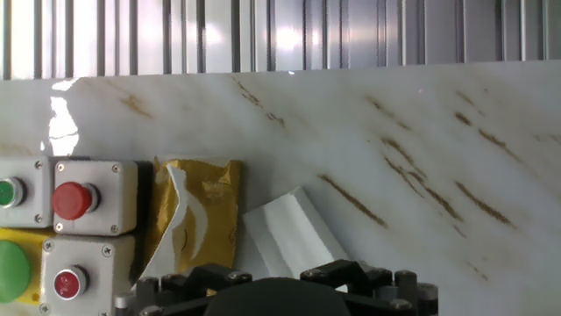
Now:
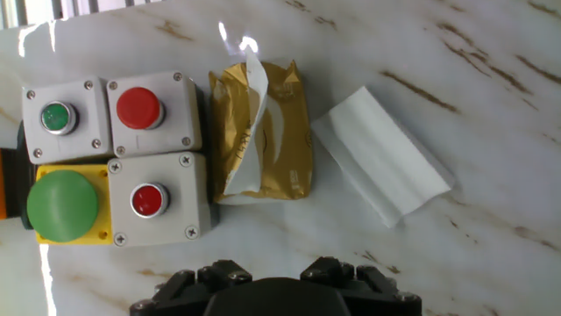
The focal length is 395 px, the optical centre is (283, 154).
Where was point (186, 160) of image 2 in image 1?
[107, 250]
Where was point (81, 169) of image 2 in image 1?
[22, 238]
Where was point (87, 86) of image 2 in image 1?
[37, 166]
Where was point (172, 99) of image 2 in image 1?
[107, 189]
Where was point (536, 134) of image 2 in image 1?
[460, 262]
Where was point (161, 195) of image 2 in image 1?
[79, 282]
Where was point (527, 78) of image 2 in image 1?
[461, 206]
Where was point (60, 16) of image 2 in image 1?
[40, 75]
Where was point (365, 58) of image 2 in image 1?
[306, 160]
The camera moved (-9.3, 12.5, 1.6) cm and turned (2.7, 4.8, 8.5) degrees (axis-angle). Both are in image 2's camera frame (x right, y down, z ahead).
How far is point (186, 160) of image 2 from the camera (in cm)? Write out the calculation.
Match in image 1: (107, 250)
Lens distortion: small
Corrected for the turn = (107, 250) rotated by (-2.7, -4.8, -8.5) degrees = (82, 303)
Shift in y = 303 - 160 = 143 px
Pixels from centre = 303 - 154 = 149 px
Depth = (focal length * move down - pixels from centre * move ahead) / shift = (395 * 12.5 - 149 * 1.6) / 143 = (4937.5 - 238.4) / 143 = 4699.1 / 143 = 32.9 cm
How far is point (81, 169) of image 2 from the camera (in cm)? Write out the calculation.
Match in image 1: (22, 238)
Lens distortion: small
Corrected for the turn = (22, 238) rotated by (-2.7, -4.8, -8.5) degrees = (-14, 307)
Shift in y = 307 - 169 = 138 px
Pixels from centre = 307 - 154 = 153 px
Depth = (focal length * move down - pixels from centre * move ahead) / shift = (395 * 12.5 - 153 * 1.6) / 138 = (4937.5 - 244.8) / 138 = 4692.7 / 138 = 34.0 cm
